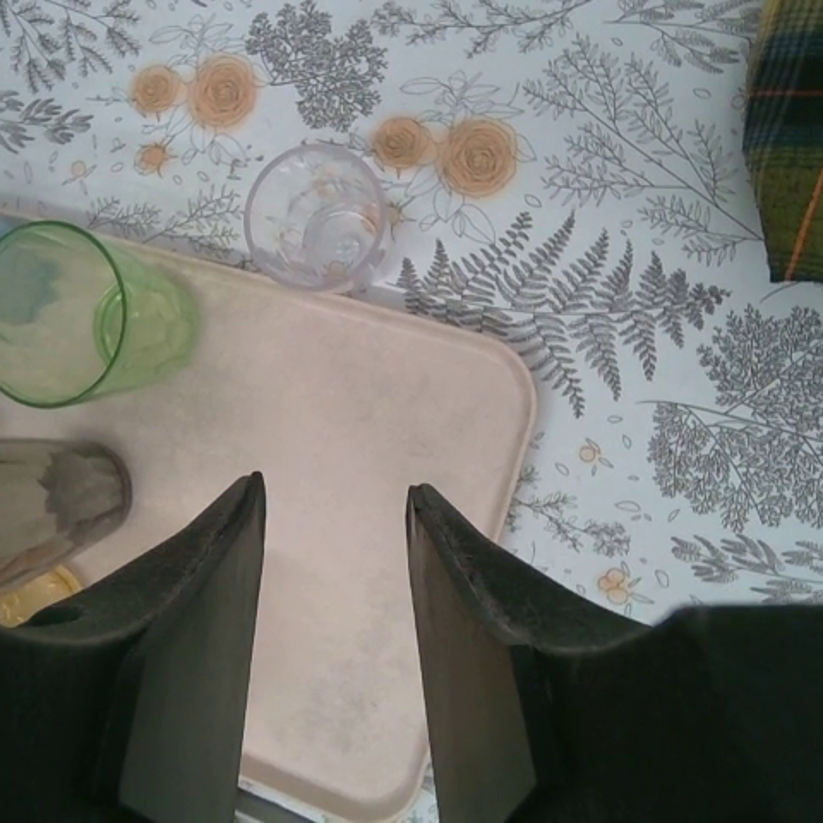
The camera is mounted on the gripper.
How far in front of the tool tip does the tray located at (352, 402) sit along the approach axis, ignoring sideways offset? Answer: 153mm.
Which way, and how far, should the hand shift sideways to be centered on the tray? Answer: 6mm right.
